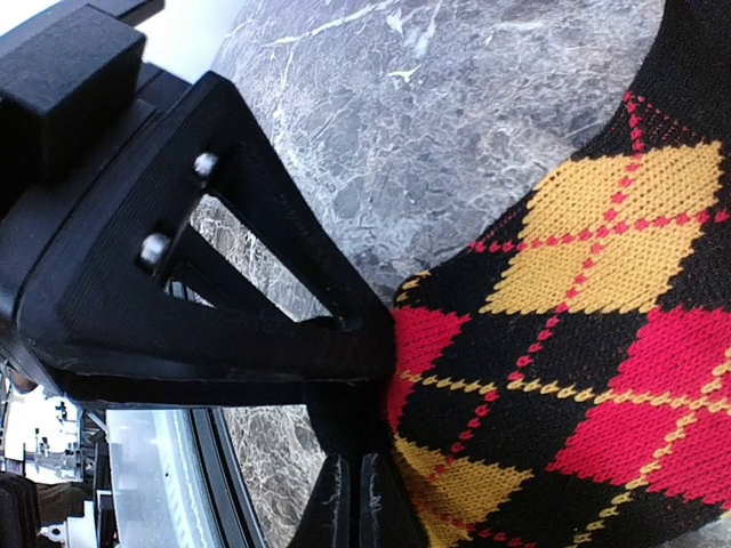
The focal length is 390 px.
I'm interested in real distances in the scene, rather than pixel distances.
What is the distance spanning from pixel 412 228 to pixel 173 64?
0.603 m

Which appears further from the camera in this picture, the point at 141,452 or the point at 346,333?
the point at 141,452

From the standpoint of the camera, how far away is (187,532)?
0.196 m

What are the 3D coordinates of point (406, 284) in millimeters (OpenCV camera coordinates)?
(13, 3, 97)

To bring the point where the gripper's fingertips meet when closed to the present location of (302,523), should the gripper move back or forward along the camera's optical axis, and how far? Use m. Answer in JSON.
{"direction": "back", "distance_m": 0.030}

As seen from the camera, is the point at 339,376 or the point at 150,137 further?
the point at 339,376

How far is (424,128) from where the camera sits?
0.377ft

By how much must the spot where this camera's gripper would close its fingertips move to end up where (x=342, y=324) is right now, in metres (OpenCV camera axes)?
(-0.004, -0.040, 0.001)

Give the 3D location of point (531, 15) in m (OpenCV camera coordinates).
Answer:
(0.051, -0.075, 0.088)

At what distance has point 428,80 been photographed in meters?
0.118

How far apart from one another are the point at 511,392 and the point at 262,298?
75 millimetres

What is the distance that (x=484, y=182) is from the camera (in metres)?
0.093

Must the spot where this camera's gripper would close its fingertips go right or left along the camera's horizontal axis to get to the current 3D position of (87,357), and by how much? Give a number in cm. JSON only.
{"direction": "left", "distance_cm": 4.3}

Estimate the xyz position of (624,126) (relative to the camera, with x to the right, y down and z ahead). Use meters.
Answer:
(0.053, -0.029, 0.061)

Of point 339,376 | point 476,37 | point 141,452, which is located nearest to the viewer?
point 339,376

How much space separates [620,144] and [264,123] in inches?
8.32

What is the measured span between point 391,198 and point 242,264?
11.0 centimetres

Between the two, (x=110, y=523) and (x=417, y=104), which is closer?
(x=417, y=104)

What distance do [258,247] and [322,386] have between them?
0.107 m

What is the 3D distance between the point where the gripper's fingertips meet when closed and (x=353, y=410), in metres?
0.017

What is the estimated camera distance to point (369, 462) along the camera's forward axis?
8.5 centimetres

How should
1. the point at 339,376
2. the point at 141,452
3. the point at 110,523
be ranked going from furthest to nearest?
1. the point at 110,523
2. the point at 141,452
3. the point at 339,376

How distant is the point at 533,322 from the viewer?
0.227ft

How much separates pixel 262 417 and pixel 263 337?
99mm

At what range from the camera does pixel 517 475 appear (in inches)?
2.54

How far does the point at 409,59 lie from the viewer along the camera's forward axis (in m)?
0.128

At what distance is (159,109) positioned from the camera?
67 millimetres
